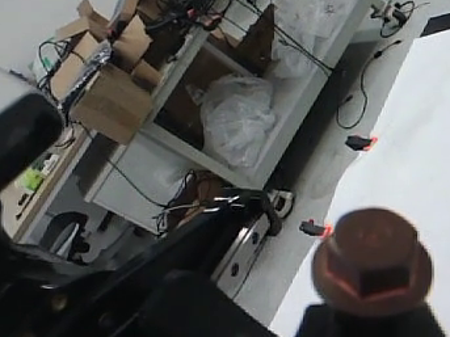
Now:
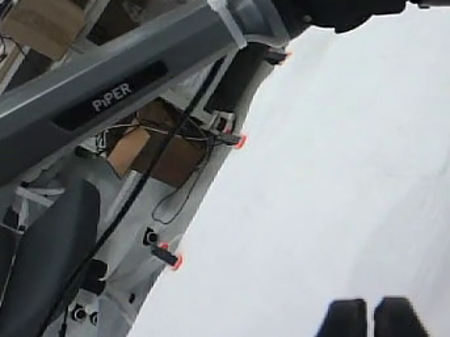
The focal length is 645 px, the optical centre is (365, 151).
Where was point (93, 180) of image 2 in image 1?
hidden
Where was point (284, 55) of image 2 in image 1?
[369, 140]
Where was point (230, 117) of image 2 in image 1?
[288, 196]
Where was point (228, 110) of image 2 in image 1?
[287, 189]
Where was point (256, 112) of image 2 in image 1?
[342, 200]
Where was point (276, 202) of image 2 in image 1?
hidden
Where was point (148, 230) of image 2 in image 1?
hidden
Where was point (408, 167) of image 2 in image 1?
out of view
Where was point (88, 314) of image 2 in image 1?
out of view
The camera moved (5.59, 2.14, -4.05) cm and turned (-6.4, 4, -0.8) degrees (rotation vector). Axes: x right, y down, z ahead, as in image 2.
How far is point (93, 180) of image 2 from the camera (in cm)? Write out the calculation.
Match in image 1: hidden, so can't triangulate
Estimated depth ~ 323.6 cm
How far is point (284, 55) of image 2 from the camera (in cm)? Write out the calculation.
Match in image 1: (369, 140)
Lens distortion: small
Corrected for the turn = (369, 140) rotated by (6.4, -4, 0.8) degrees = (324, 67)
Parallax in x = 324 - 284 = 40 px
Pixels from centre = 324 - 365 = -41 px
Depth = (focal length * move right - pixels from centre * move ahead) / parallax = (645 * 5.59 - (-41) * (-4.05)) / 40 = (3605.55 - 166.05) / 40 = 3439.5 / 40 = 86.0 cm
